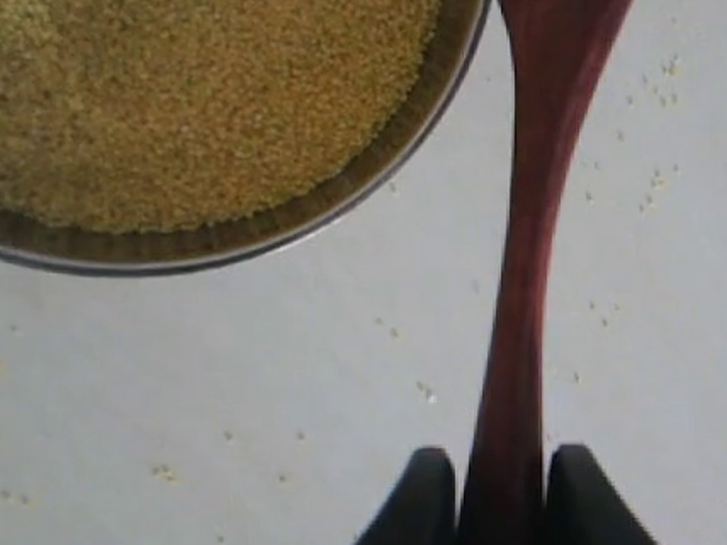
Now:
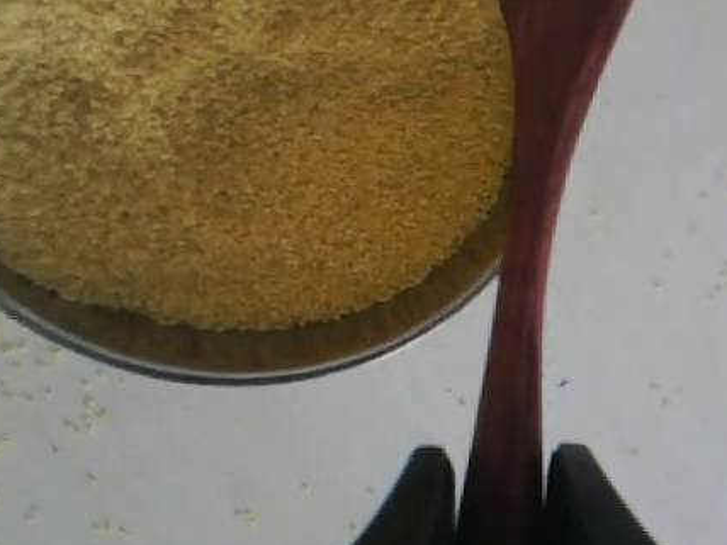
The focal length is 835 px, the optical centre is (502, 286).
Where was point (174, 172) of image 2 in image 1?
[56, 52]
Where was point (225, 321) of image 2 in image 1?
[123, 223]
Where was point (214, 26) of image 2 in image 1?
out of view
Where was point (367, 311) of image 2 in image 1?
[283, 206]
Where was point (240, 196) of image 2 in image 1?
[134, 82]
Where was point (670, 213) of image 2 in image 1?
[595, 122]
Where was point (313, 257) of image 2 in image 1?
[219, 146]
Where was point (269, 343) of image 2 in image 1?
[178, 241]
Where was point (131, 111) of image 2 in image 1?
out of view
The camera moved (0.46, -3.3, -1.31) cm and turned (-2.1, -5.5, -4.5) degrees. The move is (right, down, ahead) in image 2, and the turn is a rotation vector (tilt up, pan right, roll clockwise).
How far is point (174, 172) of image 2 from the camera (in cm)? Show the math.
Match in image 1: (56, 52)
Lens distortion: small
Without the rotation = (56, 52) rotated by (2.1, 5.5, 4.5) degrees = (170, -1)
Shift in y = -1 - 172 = -173 px
Pixels from centre = -1 - 286 = -287 px
Depth = (focal length * move down - pixels from centre * move ahead) / shift = (835 * (-3.3) - (-287) * (-1.31)) / (-173) = (-2755.5 - 375.97) / (-173) = -3131.47 / (-173) = 18.1 cm
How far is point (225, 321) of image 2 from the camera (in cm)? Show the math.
Match in image 1: (123, 223)
Lens distortion: small
Without the rotation = (123, 223) rotated by (2.1, 5.5, 4.5) degrees = (222, 170)
Shift in y = 170 - 321 = -151 px
Pixels from centre = 170 - 286 = -116 px
Depth = (focal length * move down - pixels from centre * move ahead) / shift = (835 * (-3.3) - (-116) * (-1.31)) / (-151) = (-2755.5 - 151.96) / (-151) = -2907.46 / (-151) = 19.3 cm
